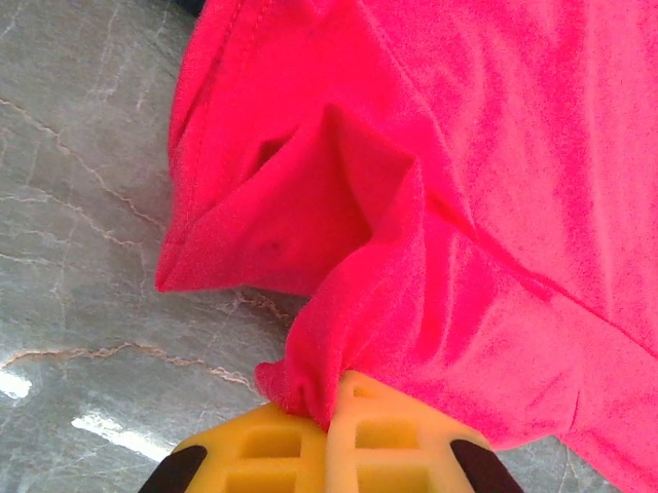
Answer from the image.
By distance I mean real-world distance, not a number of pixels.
Please give distance of the spot at (369,454) from the spot at (517,412). A rough figure will do.
Answer: 15cm
Would you say the spot at (506,260) sits under 8cm away from the camera? (yes/no)
Answer: no
The spot at (369,454): less than 10cm from camera? (yes/no)
Answer: yes
